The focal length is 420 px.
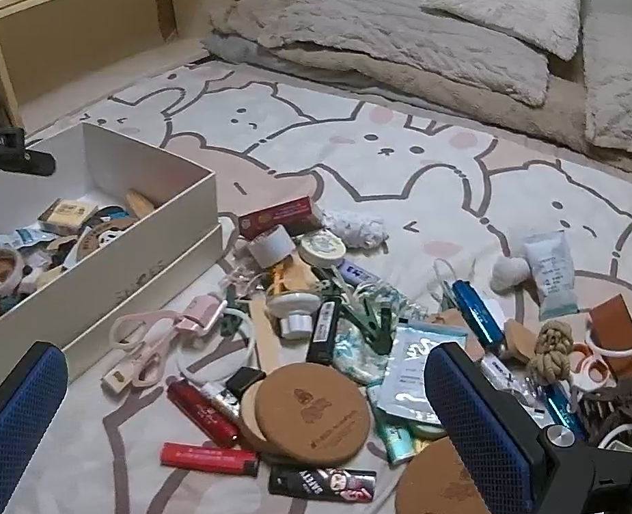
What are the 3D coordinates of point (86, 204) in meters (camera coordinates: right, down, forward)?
(-0.311, -0.069, 0.512)

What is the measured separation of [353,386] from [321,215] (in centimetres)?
21.5

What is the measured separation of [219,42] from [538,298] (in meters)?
0.97

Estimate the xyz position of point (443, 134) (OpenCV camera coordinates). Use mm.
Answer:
(239, -216, 727)

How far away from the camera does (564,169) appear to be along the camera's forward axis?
0.65 m

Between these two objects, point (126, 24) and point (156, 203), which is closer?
point (156, 203)

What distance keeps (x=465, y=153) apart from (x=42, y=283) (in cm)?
65.6

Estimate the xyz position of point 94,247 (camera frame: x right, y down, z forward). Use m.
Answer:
(-0.236, -0.007, 0.409)

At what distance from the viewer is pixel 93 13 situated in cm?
90.3

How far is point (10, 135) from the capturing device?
0.22 metres

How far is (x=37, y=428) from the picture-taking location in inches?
3.29

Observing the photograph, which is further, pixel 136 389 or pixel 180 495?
pixel 136 389

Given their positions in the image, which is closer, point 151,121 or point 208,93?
point 151,121

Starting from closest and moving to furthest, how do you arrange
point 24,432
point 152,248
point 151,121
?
1. point 24,432
2. point 152,248
3. point 151,121

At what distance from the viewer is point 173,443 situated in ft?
1.02

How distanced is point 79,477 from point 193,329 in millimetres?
178

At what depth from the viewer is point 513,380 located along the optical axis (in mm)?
362

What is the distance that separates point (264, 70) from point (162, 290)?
71.5cm

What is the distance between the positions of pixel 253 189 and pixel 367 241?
0.701 feet

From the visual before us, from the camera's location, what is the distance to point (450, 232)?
52.6cm

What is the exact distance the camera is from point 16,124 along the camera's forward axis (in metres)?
0.64

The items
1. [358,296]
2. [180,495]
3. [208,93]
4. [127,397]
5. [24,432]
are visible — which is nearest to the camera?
[24,432]

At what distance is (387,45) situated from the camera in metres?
0.83
